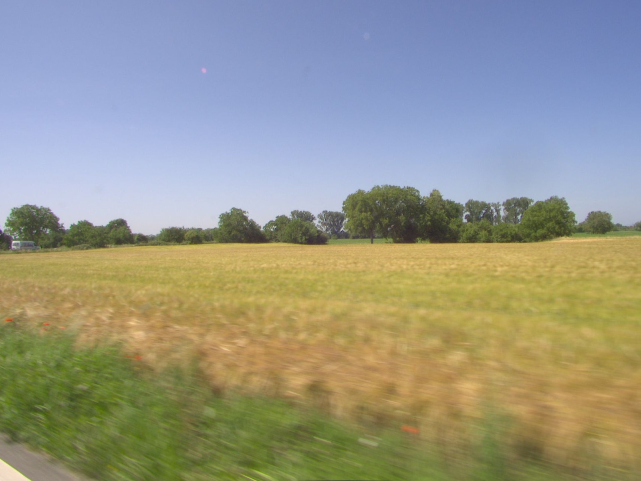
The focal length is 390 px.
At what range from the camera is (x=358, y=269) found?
1647cm

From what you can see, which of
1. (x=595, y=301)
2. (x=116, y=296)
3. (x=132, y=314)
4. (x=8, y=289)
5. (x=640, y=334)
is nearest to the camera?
(x=640, y=334)

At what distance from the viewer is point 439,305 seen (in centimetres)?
914

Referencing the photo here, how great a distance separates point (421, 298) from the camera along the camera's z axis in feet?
31.4

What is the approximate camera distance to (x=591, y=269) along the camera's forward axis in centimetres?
1480

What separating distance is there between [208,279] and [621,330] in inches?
506

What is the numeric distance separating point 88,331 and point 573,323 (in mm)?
8089

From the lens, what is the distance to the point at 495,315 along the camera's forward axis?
7321 mm

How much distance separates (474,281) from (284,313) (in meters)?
8.26

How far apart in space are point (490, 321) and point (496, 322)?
16cm

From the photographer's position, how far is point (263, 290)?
1242 centimetres

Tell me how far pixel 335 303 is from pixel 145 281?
392 inches

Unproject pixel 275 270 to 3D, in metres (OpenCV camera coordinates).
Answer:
(-2.00, 1.31, 17.83)

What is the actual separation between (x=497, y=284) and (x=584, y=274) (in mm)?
3945

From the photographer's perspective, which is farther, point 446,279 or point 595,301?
point 446,279

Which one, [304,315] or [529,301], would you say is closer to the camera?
[304,315]

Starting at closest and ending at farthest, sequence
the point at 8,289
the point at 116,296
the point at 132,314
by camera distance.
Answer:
the point at 132,314 → the point at 116,296 → the point at 8,289

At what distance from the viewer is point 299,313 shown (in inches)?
290

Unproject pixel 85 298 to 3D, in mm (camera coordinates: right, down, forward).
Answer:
(-5477, 1315, 9510)

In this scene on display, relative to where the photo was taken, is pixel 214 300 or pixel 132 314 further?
pixel 214 300

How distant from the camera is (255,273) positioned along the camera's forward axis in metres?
17.6

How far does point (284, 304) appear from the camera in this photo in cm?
870

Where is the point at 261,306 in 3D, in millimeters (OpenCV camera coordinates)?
(-1199, 1298, 8095)
